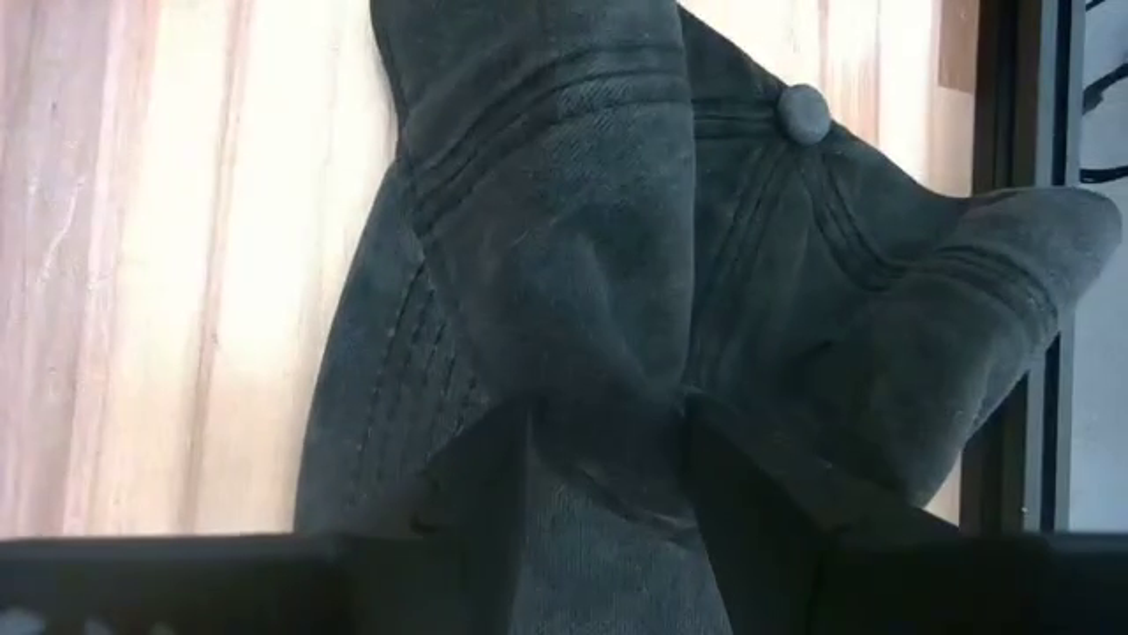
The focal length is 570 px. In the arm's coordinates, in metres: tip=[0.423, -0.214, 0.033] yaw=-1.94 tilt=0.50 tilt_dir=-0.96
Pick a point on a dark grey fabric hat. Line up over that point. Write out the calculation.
Dark grey fabric hat: at (644, 240)
Going straight down, the gripper lands at: (610, 417)
Offset right in the image ≈ 0.011 m
Offset up in the image ≈ 0.036 m
Image right, in the arm's axes = (cos(yaw), sin(yaw)) = (cos(-1.94), sin(-1.94)) = (-0.361, -0.933)
Image up, in the arm's axes = (-sin(yaw), cos(yaw)) = (0.933, -0.361)
Move = offset right × image right + offset up × image up = 0.011 × (-0.361, -0.933) + 0.036 × (0.933, -0.361) = (0.030, -0.023) m
Target = tip + move = (0.423, -0.214) + (0.030, -0.023) = (0.453, -0.237) m
Length of the move = √(0.030² + (-0.023)²) = 0.038 m
Lined up before the move (within 0.02 m)? 0.038 ≥ 0.02, so no
